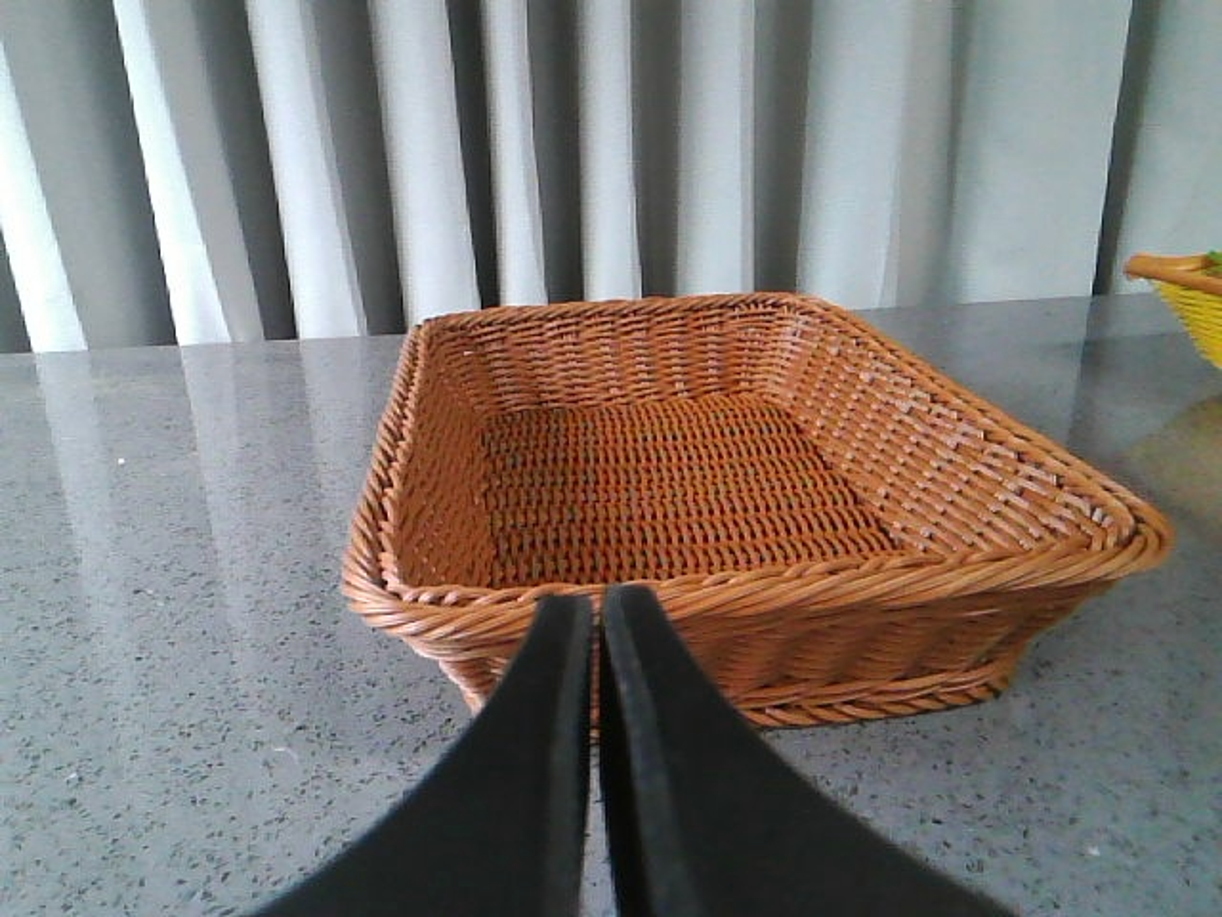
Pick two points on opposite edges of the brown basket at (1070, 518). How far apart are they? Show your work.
Real size ≈ 24.7 cm
Opposite edges: (368, 486), (1170, 532)
Apparent size = √((1170 − 368)² + (532 − 486)²) = 803 px
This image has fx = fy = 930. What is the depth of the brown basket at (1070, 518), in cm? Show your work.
Depth = focal length × real size / apparent size = 930 × 24.7 / 803 = 28.6 cm
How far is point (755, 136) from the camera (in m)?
0.730
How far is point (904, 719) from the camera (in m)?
0.297
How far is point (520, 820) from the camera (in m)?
0.067
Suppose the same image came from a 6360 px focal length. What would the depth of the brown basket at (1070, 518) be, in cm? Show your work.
Depth = focal length × real size / apparent size = 6360 × 24.7 / 803 = 195.6 cm
